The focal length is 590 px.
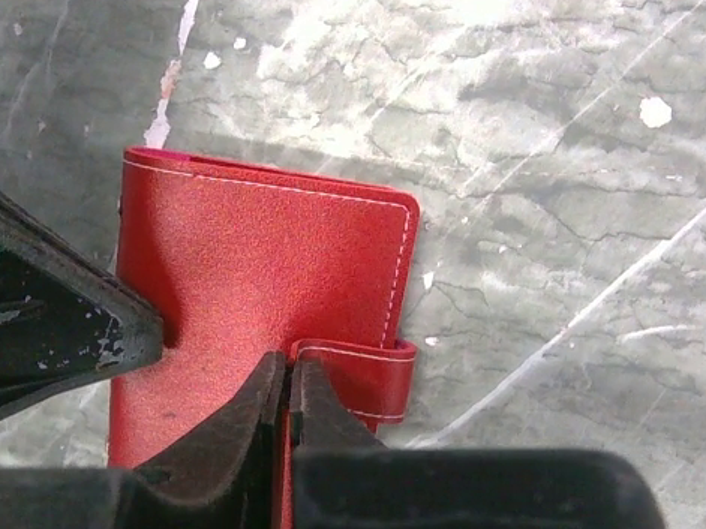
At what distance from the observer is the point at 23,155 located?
0.16 meters

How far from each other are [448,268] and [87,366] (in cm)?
9.6

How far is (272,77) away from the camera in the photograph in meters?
0.15

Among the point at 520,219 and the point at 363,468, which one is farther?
the point at 520,219

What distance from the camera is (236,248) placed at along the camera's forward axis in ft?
0.49

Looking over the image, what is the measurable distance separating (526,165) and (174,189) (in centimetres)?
8.9

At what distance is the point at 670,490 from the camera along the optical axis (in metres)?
0.17

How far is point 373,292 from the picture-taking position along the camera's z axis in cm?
15.2

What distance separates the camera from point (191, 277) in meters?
0.15

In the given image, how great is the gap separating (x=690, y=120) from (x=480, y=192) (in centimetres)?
5.2

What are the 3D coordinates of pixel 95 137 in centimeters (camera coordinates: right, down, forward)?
(-7.1, -3.5, 16.0)

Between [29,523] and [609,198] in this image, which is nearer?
[29,523]

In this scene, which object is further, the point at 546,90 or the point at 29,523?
the point at 546,90

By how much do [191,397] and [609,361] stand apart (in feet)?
0.38

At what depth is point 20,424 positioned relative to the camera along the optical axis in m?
0.18

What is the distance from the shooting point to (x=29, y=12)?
0.506 ft

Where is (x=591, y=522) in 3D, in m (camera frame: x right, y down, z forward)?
(0.013, 0.014, 0.032)

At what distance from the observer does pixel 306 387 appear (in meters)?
0.12

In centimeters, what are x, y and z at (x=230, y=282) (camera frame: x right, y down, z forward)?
(-3.2, 0.5, 15.2)

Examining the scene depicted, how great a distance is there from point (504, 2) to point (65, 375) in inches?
5.45

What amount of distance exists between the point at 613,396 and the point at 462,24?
0.11 meters
